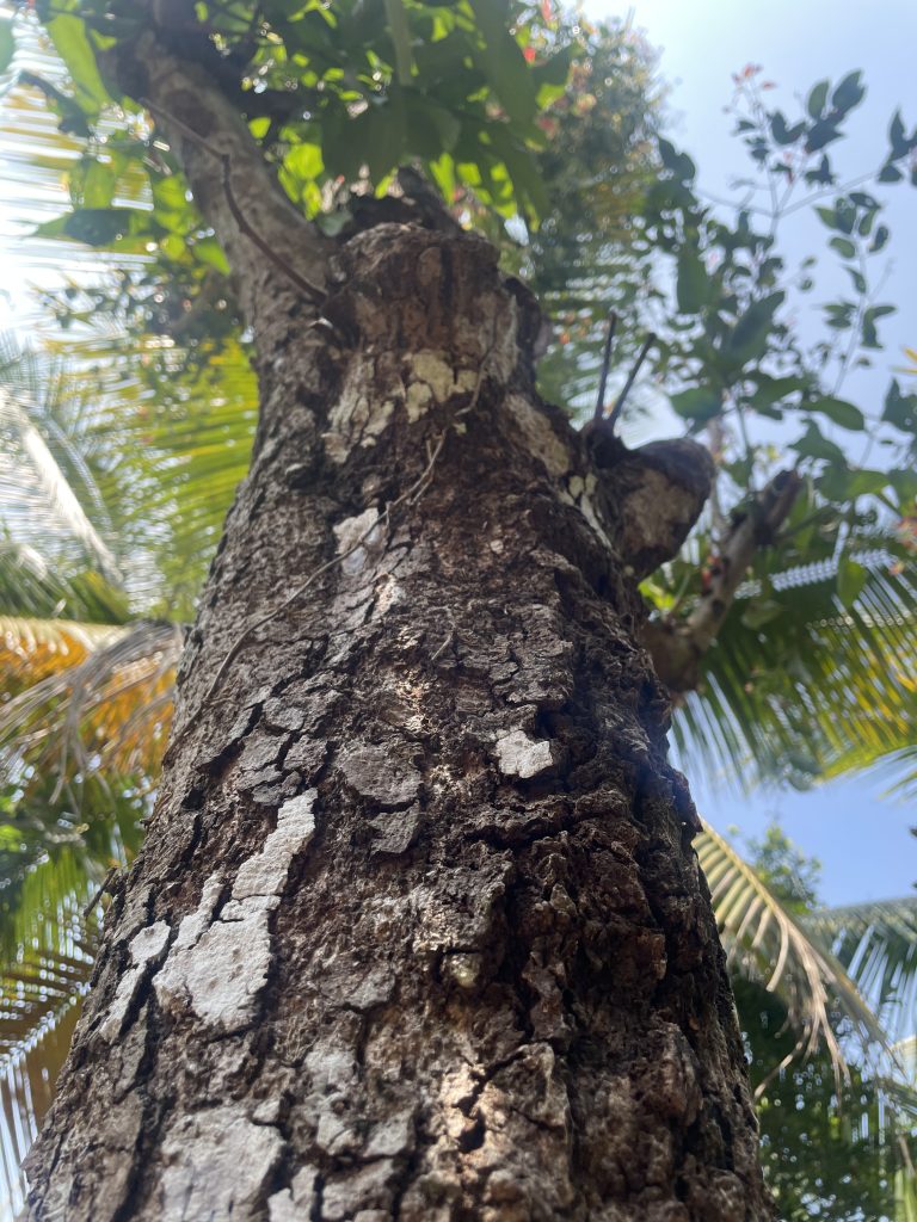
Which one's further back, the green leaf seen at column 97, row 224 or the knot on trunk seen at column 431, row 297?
green leaf
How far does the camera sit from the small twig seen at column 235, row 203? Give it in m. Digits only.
1.37
